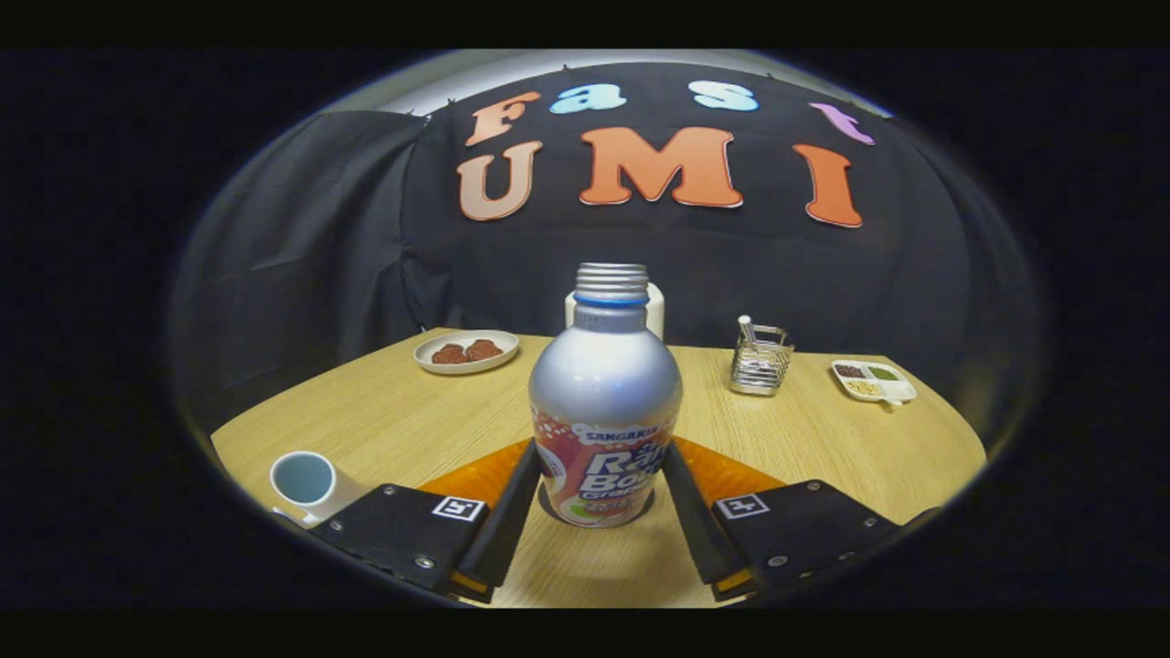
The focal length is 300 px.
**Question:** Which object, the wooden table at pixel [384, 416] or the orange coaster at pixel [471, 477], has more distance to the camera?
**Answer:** the wooden table

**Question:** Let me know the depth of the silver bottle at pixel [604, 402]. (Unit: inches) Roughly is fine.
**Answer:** approx. 4 in

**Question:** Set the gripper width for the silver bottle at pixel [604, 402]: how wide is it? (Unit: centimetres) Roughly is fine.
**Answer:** approx. 6 cm

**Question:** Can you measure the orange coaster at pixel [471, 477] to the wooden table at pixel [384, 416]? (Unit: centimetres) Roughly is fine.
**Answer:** approx. 35 cm

